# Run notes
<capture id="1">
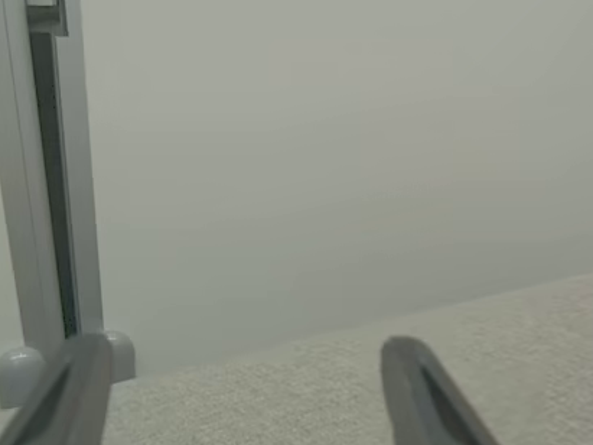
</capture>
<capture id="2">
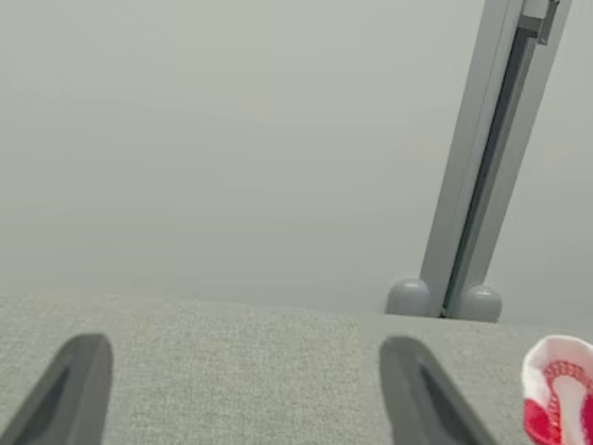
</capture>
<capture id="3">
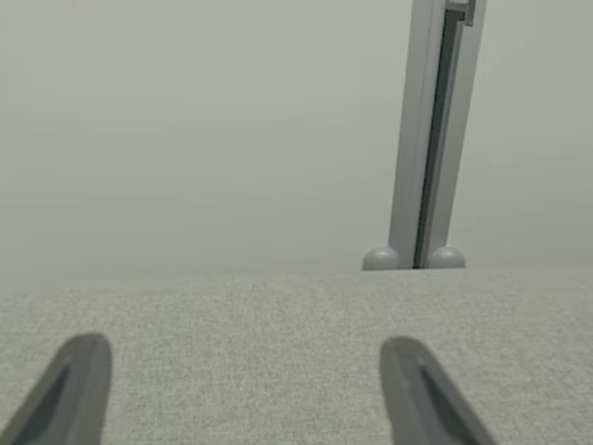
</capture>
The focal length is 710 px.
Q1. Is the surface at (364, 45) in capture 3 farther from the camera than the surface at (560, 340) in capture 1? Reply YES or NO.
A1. YES

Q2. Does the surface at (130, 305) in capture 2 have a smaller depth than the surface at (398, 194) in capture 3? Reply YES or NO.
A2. YES

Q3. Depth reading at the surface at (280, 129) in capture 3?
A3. about 0.710 m

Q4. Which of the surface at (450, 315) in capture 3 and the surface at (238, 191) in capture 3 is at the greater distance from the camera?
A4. the surface at (238, 191) in capture 3

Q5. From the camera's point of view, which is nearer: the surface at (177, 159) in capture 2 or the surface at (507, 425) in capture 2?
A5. the surface at (507, 425) in capture 2

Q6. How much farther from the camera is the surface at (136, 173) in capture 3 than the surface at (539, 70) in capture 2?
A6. 0.105 m

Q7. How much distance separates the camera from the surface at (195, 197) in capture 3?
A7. about 0.734 m

